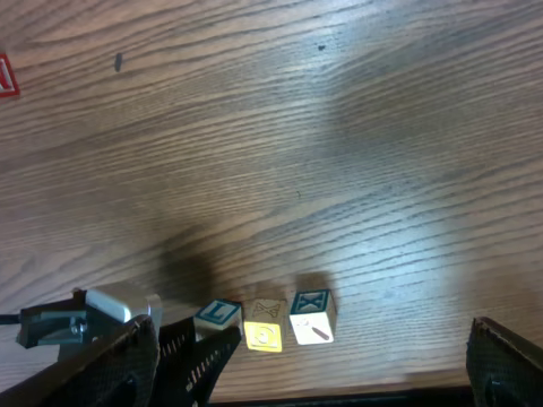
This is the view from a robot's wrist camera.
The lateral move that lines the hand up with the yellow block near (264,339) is 3.9 centimetres left.
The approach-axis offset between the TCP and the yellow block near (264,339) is 15.4 centimetres.
